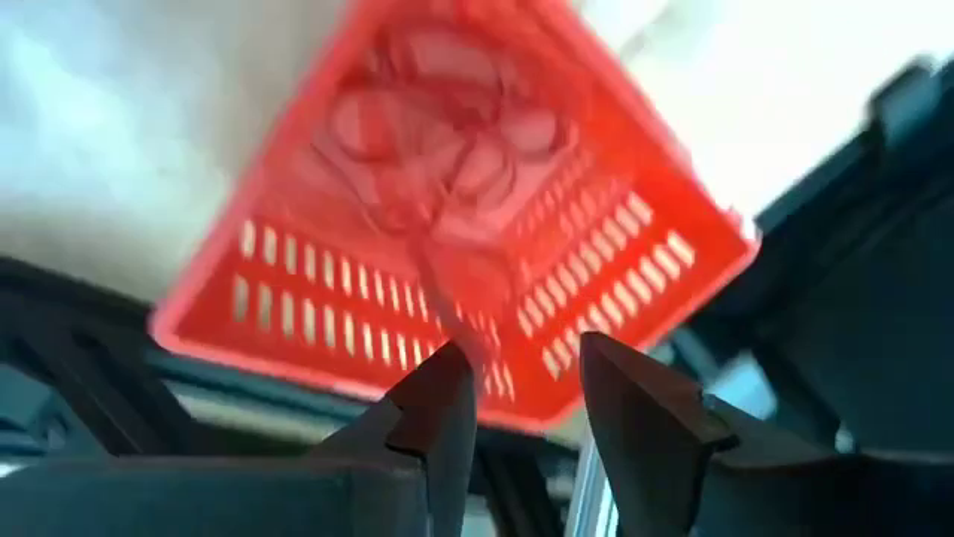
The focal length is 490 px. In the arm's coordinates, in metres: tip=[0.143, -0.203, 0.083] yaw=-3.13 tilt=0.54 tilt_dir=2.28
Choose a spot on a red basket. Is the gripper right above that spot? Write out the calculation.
Red basket: pixel (471, 143)
Where the gripper would land: (421, 172)
Error right in the picture ≈ 0.019 m
Error up in the picture ≈ 0.007 m
Picture right, in the arm's axes = (cos(yaw), sin(yaw)) = (cos(-3.13), sin(-3.13)) = (-1.000, -0.012)
Picture up, in the arm's axes = (-sin(yaw), cos(yaw)) = (0.012, -1.000)
Move = error right · picture right + error up · picture up = 0.019 · (-1.000, -0.012) + 0.007 · (0.012, -1.000) = (-0.019, -0.007) m
New position = tip + move = (0.143, -0.203) + (-0.019, -0.007) = (0.124, -0.210) m
Length of the move = √((-0.019)² + (-0.007)²) = 0.02025 m
Lined up (within 0.02 m)? 0.02025 ≥ 0.02, so no
